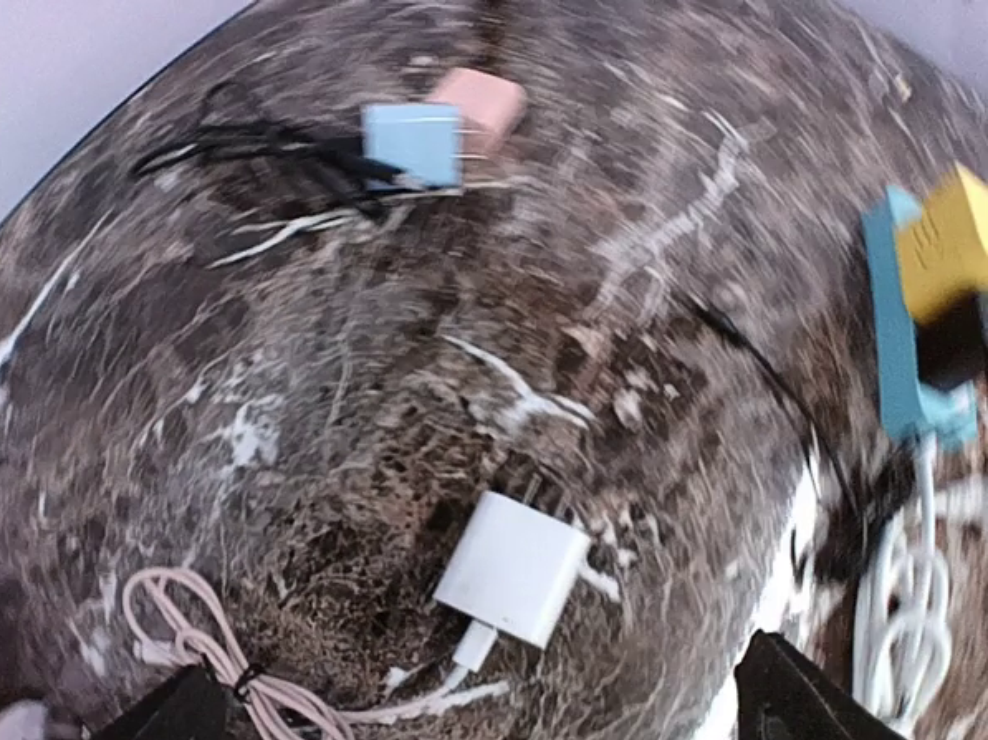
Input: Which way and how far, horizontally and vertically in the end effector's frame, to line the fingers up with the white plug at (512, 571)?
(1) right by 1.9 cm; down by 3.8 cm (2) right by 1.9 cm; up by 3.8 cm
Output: (1)
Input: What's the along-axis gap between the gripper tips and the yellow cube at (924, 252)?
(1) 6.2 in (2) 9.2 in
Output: (1)
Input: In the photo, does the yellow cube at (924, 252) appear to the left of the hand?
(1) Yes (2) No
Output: (2)
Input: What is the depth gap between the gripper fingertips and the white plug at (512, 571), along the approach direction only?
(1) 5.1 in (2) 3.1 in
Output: (2)
